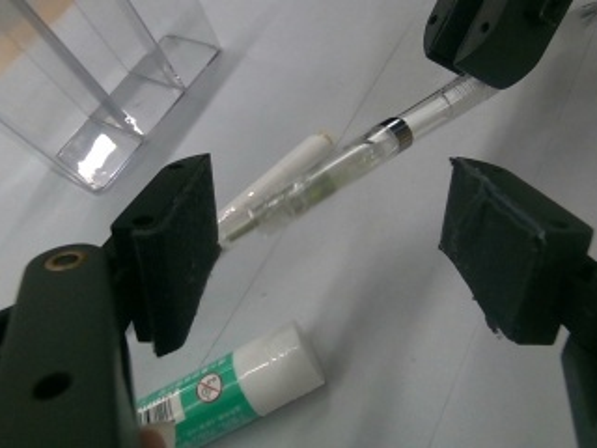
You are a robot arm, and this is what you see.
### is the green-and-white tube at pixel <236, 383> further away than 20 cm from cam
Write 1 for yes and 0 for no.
0

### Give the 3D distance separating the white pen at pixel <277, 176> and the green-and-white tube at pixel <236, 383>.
roughly 9.6 cm

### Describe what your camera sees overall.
Dark gripper parts reach in from the left and right over a pale, whitish surface. Between and around them lie a clear pen with a dark band, a white stick-shaped item beside it, and a green and white tube. A clear plastic holder with compartments is also in view.

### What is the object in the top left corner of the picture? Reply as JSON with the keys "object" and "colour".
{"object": "plastic holder with compartments", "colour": "clear"}

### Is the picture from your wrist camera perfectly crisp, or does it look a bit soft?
It looks a bit soft and grainy, with fine details blurred.

